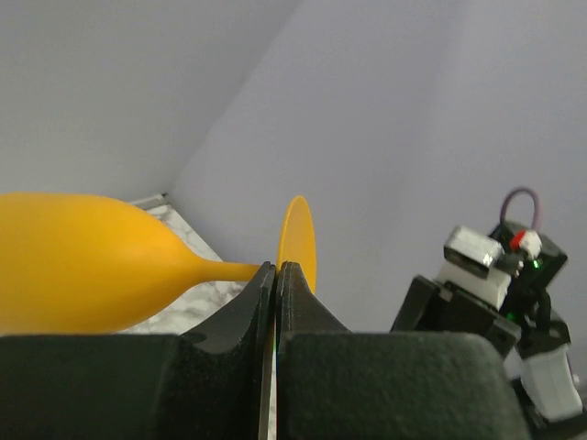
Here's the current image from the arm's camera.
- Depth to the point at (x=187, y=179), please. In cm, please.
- 100.5 centimetres
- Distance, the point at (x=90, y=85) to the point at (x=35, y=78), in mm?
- 83 millimetres
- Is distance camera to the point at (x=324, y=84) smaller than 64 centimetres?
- no
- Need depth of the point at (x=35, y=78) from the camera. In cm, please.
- 46.4 centimetres
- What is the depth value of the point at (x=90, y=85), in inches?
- 21.3 inches
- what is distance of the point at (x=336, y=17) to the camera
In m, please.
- 0.764 metres
